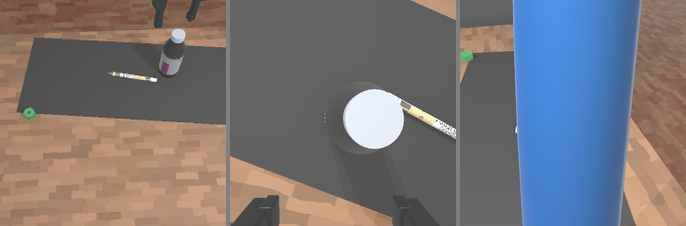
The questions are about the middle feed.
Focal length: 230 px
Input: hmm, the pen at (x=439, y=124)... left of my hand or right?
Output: Right, that's it.
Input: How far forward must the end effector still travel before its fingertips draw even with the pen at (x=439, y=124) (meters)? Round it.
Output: Looks like 0.11 meters.
